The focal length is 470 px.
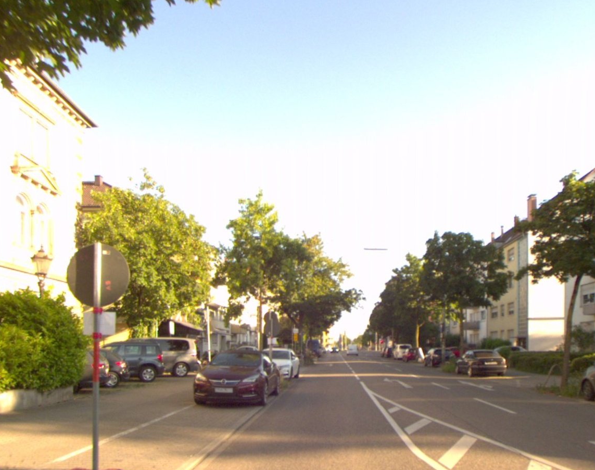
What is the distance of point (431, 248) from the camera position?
91.0 feet

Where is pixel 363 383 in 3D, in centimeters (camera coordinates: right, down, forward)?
(268, 594, 1830)

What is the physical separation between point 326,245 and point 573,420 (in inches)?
1367

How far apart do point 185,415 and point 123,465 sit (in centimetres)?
454

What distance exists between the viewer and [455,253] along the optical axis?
26.8 meters

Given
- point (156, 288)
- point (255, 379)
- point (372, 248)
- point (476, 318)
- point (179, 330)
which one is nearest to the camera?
point (255, 379)

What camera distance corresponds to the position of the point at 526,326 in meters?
42.8

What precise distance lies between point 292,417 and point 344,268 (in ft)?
110

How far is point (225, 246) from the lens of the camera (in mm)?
19100

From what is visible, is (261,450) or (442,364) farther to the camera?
(442,364)

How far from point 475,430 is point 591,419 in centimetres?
376

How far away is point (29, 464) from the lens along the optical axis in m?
6.23

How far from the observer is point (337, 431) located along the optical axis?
8457 millimetres

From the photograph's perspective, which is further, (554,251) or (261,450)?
(554,251)

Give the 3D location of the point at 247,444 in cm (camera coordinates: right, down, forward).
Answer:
(-88, 357, 769)

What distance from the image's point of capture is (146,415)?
34.6ft

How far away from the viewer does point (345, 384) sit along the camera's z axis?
18.3 m

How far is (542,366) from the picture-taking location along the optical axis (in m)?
24.1

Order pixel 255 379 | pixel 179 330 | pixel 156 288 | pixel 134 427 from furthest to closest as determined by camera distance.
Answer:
pixel 179 330, pixel 156 288, pixel 255 379, pixel 134 427

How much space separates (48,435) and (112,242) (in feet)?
58.4

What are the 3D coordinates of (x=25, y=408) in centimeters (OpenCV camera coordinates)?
(-613, 388, 1050)

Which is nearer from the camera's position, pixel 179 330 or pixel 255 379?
pixel 255 379

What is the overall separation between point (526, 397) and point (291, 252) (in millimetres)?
9827
